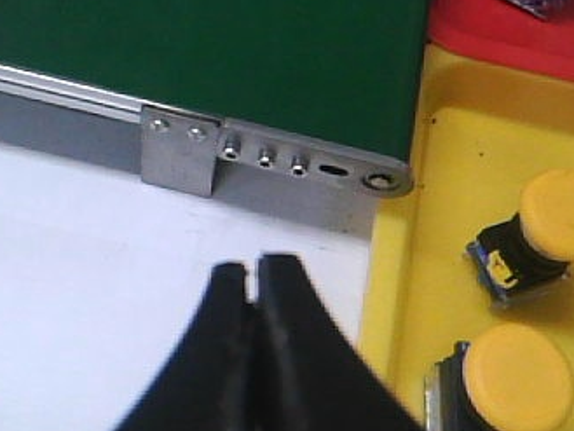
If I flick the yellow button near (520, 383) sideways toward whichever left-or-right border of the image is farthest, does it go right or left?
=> left
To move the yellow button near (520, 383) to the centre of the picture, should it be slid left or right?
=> left
